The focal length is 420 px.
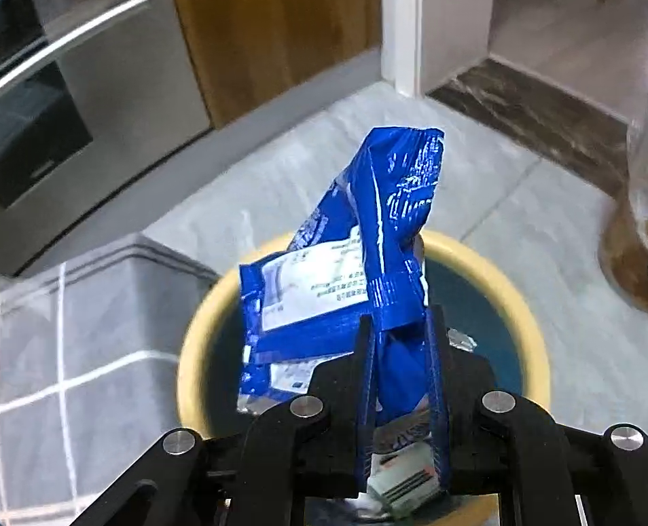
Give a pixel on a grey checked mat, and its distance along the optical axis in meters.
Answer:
(57,358), 0.347 meters

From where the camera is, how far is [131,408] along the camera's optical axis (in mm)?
312

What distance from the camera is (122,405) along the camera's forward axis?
1.031ft

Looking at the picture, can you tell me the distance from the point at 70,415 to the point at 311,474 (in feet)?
1.157

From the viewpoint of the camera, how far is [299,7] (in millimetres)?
657

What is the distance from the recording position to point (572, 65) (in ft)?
2.990

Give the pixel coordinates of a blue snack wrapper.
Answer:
(356, 249)

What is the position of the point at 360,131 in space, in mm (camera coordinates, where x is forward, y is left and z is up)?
(822, -70, 267)

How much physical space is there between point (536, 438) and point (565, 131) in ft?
2.926

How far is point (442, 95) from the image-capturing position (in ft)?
2.846

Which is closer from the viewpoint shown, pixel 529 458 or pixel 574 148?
pixel 529 458

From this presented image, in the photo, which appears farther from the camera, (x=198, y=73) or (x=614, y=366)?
(x=198, y=73)

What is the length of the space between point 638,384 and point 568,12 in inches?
53.95

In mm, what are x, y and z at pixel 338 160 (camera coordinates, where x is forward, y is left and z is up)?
(779, -25, 193)

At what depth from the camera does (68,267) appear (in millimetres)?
408

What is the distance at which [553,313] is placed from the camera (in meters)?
0.537

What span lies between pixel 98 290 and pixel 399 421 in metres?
0.368

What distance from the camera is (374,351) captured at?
108mm

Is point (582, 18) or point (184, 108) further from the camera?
point (582, 18)
